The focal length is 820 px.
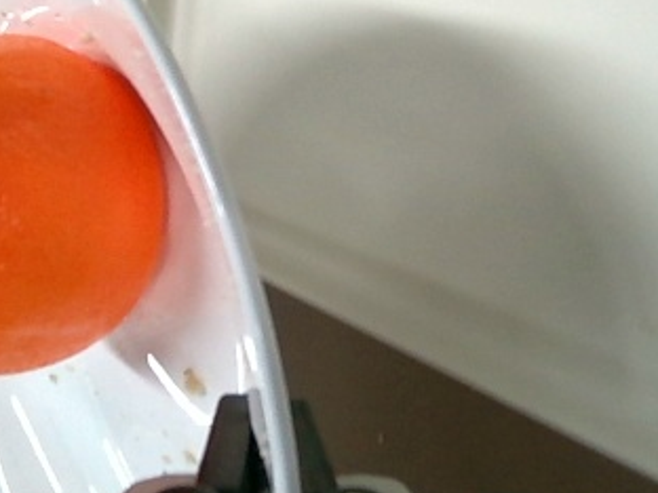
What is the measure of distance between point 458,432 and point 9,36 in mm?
166

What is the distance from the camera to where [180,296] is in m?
0.195

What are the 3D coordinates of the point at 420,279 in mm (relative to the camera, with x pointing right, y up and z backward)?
(28, -9, -249)

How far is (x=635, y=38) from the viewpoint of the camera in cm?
19.2

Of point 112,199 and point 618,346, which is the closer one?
point 112,199

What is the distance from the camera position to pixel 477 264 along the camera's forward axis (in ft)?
0.768

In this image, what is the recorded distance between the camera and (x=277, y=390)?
12.1cm

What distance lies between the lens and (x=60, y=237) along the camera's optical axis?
16.7 cm

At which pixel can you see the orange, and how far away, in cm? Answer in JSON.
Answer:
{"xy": [5, 201], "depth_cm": 16.1}

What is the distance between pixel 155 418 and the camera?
0.702 ft

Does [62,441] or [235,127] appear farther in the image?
[235,127]

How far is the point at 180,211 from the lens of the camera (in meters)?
0.187

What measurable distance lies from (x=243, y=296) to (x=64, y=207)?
65 mm

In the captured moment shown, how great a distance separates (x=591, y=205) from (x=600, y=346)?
0.036m

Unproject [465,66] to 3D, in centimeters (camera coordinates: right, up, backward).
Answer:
(3.8, 5.1, -22.7)

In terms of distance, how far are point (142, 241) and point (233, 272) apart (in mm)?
68

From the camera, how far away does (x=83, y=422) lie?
23.7 cm

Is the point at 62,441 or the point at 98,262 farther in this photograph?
the point at 62,441
